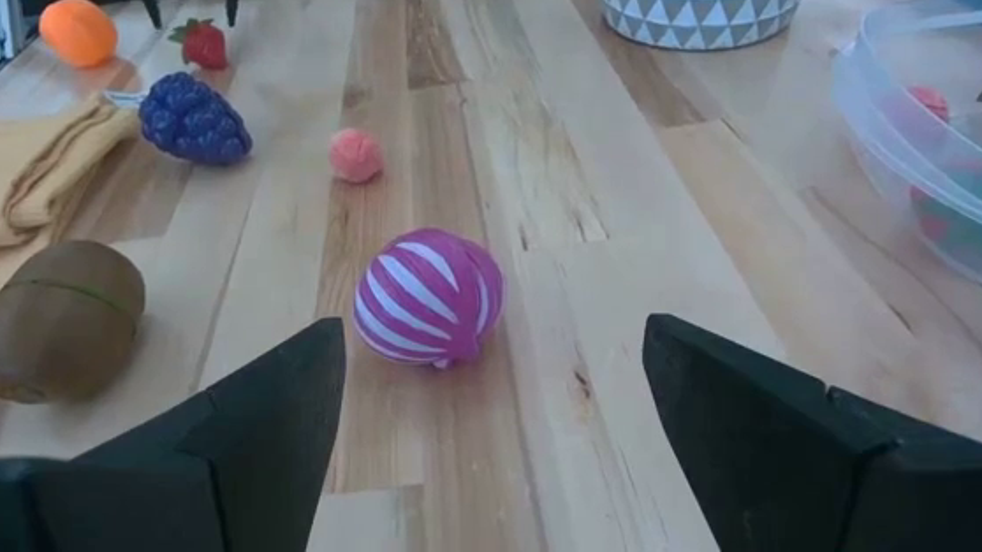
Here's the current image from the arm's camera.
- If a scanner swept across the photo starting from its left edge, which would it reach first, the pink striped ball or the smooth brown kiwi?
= the smooth brown kiwi
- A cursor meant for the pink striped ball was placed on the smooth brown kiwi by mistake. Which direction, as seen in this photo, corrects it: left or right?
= right
